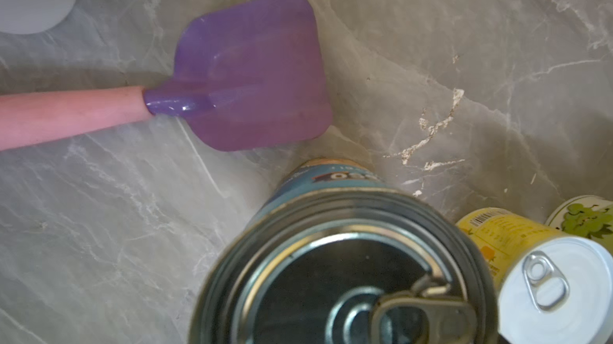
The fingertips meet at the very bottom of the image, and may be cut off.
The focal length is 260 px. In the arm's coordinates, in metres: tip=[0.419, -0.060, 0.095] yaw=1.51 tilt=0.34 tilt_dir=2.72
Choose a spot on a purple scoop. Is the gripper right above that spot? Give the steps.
Purple scoop: pixel (245, 89)
Where the gripper would land: (345, 334)
Offset right in the picture ≈ -0.049 m
Offset up in the picture ≈ 0.093 m
Picture right, in the arm's axes = (cos(yaw), sin(yaw)) = (cos(1.51), sin(1.51)) = (0.061, 0.998)
Picture up, in the arm's axes = (-sin(yaw), cos(yaw)) = (-0.998, 0.061)
Move = offset right * picture right + offset up * picture up = -0.049 * (0.061, 0.998) + 0.093 * (-0.998, 0.061) = (-0.096, -0.043) m
New position = tip + move = (0.419, -0.060) + (-0.096, -0.043) = (0.323, -0.103) m
Length of the move = sqrt((-0.096)^2 + (-0.043)^2) = 0.105 m
Lined up (within 0.02 m)? 0.105 >= 0.02, so no
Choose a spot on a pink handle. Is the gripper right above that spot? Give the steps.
Pink handle: pixel (64, 109)
Where the gripper would land: (345, 334)
Offset right in the picture ≈ -0.134 m
Offset up in the picture ≈ 0.080 m
Picture right, in the arm's axes = (cos(yaw), sin(yaw)) = (cos(1.51), sin(1.51)) = (0.061, 0.998)
Picture up, in the arm's axes = (-sin(yaw), cos(yaw)) = (-0.998, 0.061)
Move = offset right * picture right + offset up * picture up = -0.134 * (0.061, 0.998) + 0.080 * (-0.998, 0.061) = (-0.088, -0.129) m
New position = tip + move = (0.419, -0.060) + (-0.088, -0.129) = (0.331, -0.189) m
Length of the move = sqrt((-0.088)^2 + (-0.129)^2) = 0.156 m
Lined up (within 0.02 m)? 0.156 >= 0.02, so no
